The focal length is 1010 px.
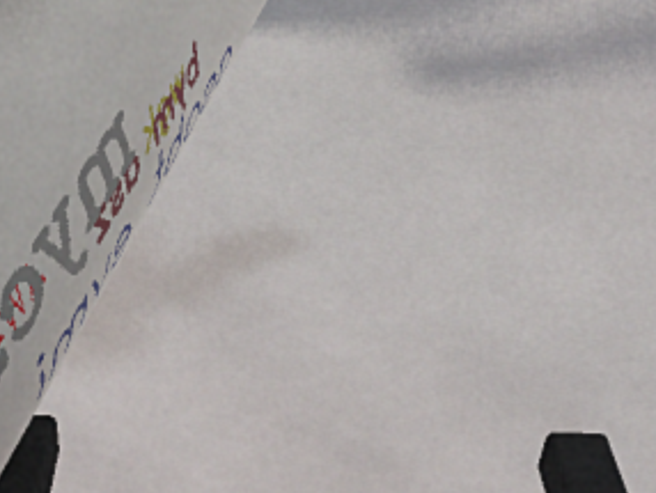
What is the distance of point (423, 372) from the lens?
0.795 feet

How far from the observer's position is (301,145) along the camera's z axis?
0.651 ft

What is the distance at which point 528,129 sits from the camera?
7.09 inches

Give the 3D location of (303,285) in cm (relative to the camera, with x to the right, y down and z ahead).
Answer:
(-0.6, 0.9, 23.1)

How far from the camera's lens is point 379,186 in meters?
0.201

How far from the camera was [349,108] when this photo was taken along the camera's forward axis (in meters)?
0.188

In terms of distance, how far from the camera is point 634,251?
195 mm

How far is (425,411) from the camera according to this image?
9.99 inches

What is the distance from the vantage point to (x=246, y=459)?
29.9cm

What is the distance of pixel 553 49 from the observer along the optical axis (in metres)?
0.166
